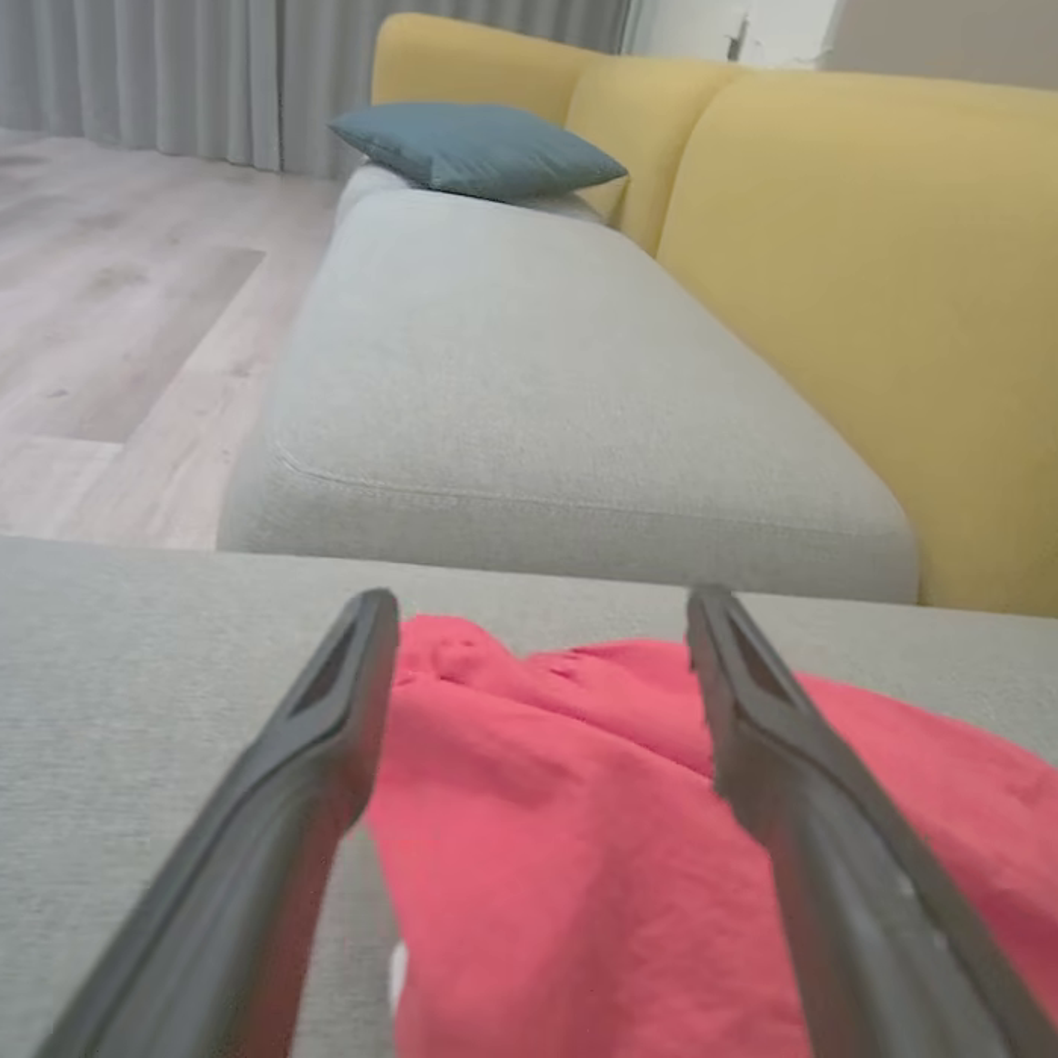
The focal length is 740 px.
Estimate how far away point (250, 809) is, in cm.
7.0
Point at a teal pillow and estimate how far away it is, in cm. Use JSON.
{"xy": [486, 152], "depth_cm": 144.6}
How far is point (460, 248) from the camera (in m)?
0.96
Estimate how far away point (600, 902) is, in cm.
15.0
